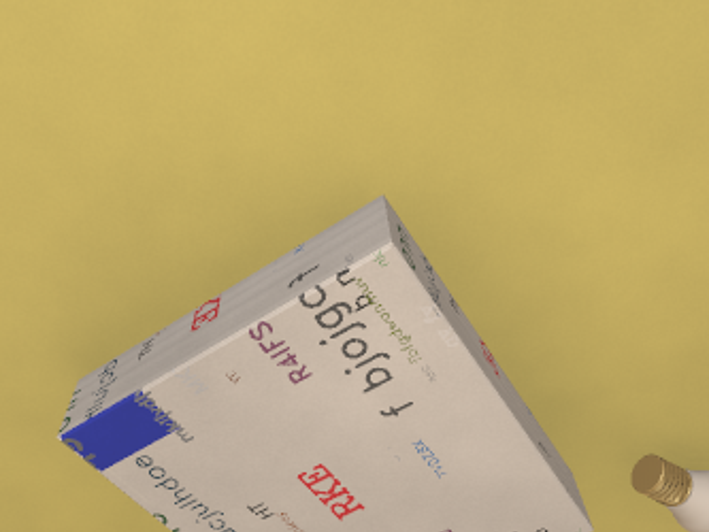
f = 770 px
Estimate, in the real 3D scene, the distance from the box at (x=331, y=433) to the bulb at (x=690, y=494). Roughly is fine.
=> 107 millimeters
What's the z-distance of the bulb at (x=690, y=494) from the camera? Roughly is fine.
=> 211 millimeters
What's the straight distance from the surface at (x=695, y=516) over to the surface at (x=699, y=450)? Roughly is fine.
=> 20 millimeters
